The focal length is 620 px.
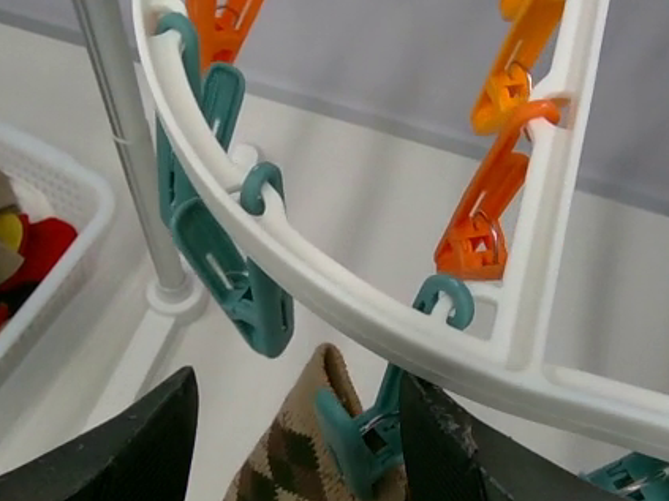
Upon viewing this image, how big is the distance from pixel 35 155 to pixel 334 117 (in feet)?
1.096

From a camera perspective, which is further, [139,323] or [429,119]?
[429,119]

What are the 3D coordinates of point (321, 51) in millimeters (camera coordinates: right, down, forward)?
(-14, -218, 698)

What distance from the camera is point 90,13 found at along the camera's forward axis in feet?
0.975

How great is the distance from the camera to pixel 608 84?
2.034 feet

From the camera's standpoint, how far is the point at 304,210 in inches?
26.22

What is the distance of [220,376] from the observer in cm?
56.6

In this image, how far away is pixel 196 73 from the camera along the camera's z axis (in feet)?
0.542

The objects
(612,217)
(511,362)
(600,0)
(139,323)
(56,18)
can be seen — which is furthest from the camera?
(56,18)

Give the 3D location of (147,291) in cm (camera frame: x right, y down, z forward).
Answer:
(-17.6, 3.9, 57.5)

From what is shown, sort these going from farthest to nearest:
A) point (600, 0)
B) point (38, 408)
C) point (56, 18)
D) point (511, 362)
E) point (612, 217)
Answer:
point (56, 18)
point (612, 217)
point (38, 408)
point (600, 0)
point (511, 362)

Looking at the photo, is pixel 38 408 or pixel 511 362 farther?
pixel 38 408

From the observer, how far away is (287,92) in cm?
75.3

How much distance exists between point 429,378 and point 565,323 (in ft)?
1.773

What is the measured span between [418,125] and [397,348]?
2.096 feet

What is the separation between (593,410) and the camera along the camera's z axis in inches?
4.72

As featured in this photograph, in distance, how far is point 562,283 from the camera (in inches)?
25.41

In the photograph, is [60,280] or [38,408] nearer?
[60,280]

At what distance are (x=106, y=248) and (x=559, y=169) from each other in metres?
0.563

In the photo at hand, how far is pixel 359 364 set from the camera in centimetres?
58.3

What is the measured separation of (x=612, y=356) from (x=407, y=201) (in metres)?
0.260

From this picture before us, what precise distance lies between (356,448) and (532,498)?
8.4 cm

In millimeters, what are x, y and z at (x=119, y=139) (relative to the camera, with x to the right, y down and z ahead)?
(-131, -67, 378)
